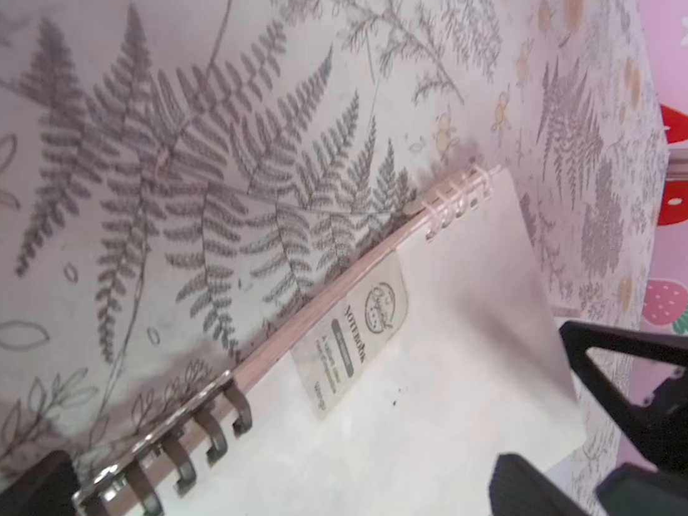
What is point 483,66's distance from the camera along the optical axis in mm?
211

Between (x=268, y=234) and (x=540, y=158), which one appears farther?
(x=540, y=158)

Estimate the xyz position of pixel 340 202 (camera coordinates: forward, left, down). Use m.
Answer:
(0.148, 0.002, -0.018)

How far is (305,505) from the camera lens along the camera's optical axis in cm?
14.8

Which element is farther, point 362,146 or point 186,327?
point 362,146

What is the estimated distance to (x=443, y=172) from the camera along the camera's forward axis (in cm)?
19.5

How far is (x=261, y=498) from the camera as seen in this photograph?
0.438ft

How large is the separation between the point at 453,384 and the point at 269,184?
130 mm

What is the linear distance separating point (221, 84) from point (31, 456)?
9.3 cm

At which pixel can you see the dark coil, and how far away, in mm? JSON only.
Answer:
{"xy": [183, 467], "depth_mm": 112}

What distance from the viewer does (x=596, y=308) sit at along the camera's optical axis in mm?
426

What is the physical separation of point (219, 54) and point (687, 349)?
0.239 meters

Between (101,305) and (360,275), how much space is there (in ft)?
0.288

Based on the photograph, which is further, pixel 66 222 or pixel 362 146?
pixel 362 146

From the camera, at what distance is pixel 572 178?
0.330 metres

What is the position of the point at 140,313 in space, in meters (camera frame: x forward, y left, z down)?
(0.100, 0.051, 0.013)

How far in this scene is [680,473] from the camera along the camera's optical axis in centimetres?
22.2

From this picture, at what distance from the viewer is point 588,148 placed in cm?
35.1
